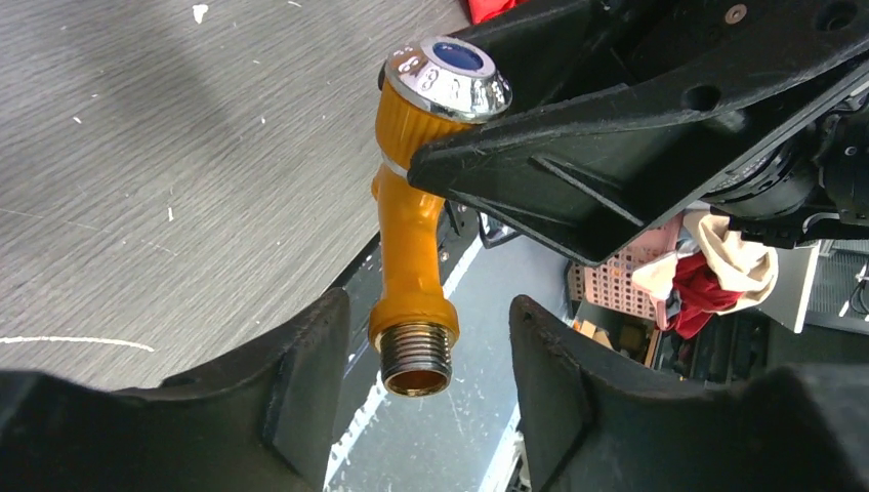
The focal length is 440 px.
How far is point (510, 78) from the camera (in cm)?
16.3
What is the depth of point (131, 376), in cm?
22.7
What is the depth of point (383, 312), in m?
0.13
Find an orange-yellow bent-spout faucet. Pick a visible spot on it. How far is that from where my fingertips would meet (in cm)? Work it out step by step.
Where the fingertips would meet: pixel (426, 302), depth ≈ 14.9 cm
Orange-yellow bent-spout faucet: pixel (445, 94), depth ≈ 12.1 cm
Ahead = object depth − fingertip depth = 12.1 − 14.9 = -2.8 cm
Right of the fingertips ≈ 0.5 cm
Down from the fingertips ≈ -6.0 cm
Total distance = √(ahead² + right² + down²) = √((-2.8)² + 0.5² + (-6.0)²) = 6.6 cm
